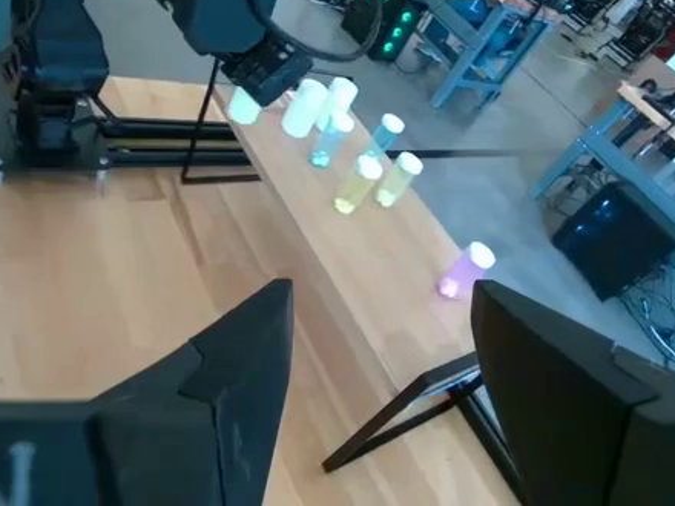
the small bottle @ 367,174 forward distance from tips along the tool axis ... 36.6cm
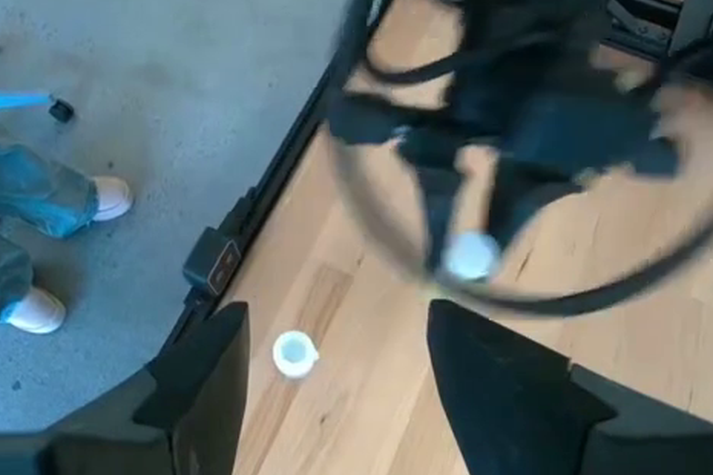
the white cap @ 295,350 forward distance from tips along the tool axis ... 22.6cm
